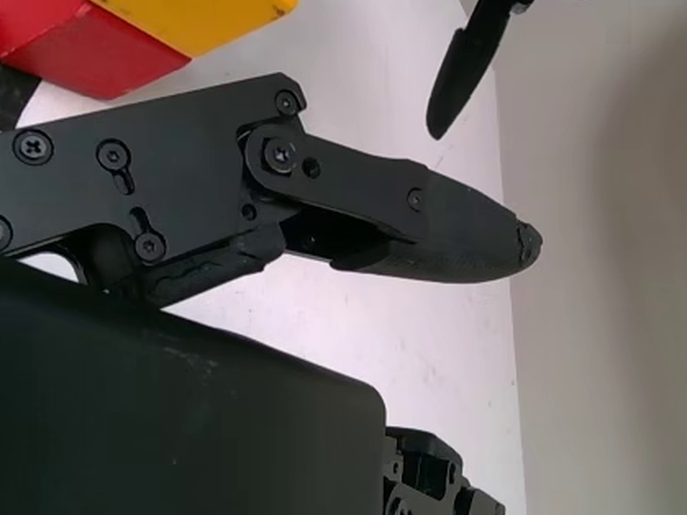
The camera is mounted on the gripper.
[request] which is deeper pixel (122, 382) or pixel (666, 420)
[reply] pixel (666, 420)
[request] Kindly provide the distance between pixel (130, 463) and pixel (532, 312). I need it in centimetres. Digits only.
[reply] 88.8
[request] please estimate depth for pixel (135, 466)
I need it in centimetres. Digits only.
[reply] 6.3
[request] Determine whether pixel (117, 238) is positioned at a distance of less than 4 centimeters from the camera.
[reply] no
[request] Is pixel (268, 405) less than 4 centimeters out from the lens?
[reply] no
[request] Along the viewing direction, how far away is pixel (532, 312), in centimetres? Digits only.
[reply] 90.3
